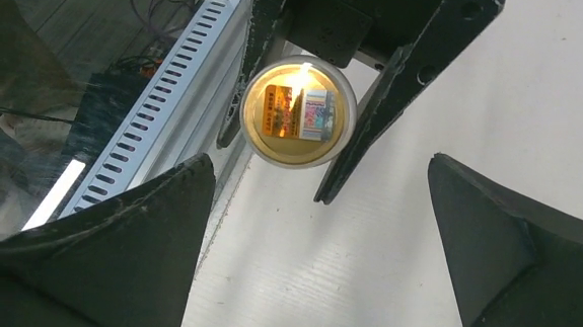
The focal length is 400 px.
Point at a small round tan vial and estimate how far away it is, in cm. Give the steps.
Pixel: (298, 104)
Opposite edges: (240, 111), (355, 111)
Size in pixels = 355 - 240 = 115 px
Physical size ≈ 4.2 cm
Depth = focal length × physical size / size in pixels = 400 × 4.2 / 115 = 14.6 cm
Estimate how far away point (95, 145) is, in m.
0.358
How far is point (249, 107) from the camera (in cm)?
14.3
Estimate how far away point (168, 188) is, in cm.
10.7
